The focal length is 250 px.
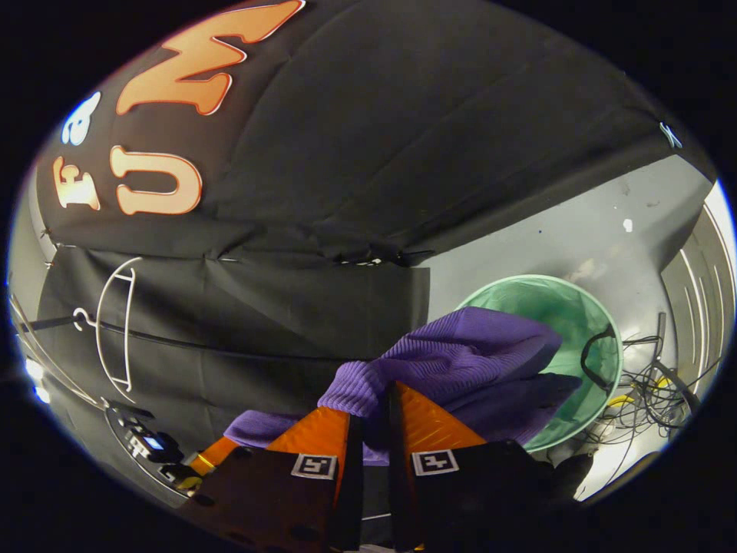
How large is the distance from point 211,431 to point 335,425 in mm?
862

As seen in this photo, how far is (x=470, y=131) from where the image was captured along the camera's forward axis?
1.524ft

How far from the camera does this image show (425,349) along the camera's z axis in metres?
0.177

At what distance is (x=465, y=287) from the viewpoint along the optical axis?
116.4 centimetres

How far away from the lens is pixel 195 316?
811 mm

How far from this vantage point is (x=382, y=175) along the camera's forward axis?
2.070ft

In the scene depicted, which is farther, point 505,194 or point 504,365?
point 505,194

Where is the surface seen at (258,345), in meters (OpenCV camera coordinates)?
(-0.412, 0.289, 0.821)

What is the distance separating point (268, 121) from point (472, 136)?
18.98 inches

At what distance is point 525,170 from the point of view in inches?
23.49

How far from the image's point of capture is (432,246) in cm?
122.1

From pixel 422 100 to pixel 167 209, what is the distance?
79.8 centimetres

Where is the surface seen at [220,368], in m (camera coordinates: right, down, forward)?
(-0.535, 0.372, 0.716)

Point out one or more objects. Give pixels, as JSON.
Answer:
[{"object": "purple garment", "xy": [465, 353]}, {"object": "bare white wire hanger", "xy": [113, 329]}, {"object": "round green laundry hamper", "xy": [566, 304]}]

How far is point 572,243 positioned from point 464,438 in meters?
0.993

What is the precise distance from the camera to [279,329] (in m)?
0.884

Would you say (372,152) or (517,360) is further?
(372,152)
